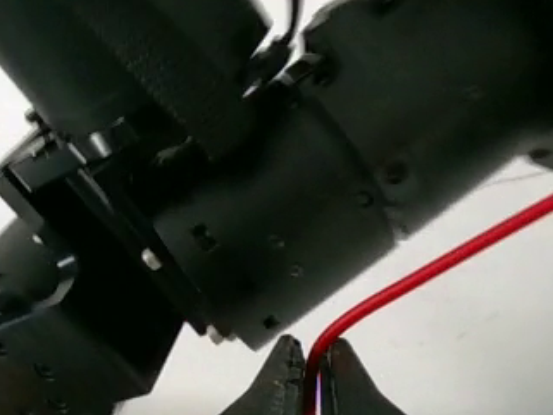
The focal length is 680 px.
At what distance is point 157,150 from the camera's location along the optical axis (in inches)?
6.01

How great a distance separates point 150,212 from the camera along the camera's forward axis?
0.507 feet

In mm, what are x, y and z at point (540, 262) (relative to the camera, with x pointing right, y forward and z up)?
(277, 688, -58)

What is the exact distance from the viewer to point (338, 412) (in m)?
0.095

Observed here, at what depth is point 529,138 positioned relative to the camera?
16.2 centimetres

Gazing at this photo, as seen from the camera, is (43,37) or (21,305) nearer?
(43,37)

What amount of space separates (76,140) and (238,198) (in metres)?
0.037

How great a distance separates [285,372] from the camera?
0.376ft

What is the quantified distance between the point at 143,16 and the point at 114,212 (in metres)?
0.045

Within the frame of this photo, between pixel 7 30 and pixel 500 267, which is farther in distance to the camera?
pixel 500 267

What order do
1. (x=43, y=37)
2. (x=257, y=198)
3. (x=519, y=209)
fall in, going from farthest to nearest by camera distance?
(x=519, y=209) → (x=257, y=198) → (x=43, y=37)

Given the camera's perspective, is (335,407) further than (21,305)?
No

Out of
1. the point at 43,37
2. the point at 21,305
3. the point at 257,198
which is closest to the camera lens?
the point at 43,37

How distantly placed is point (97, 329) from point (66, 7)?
0.078 m

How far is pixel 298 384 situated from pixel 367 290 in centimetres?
62.5

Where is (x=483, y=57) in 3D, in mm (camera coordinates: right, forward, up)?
(47, 151, 34)

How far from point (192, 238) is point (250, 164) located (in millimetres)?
21

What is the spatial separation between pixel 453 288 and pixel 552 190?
5.62 inches

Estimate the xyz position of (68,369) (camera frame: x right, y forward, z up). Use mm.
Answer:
(-53, 175, -42)

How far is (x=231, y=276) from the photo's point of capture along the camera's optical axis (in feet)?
0.507

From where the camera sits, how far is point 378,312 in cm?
72.0

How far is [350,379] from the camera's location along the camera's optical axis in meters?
0.109

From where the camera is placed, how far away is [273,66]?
0.526ft
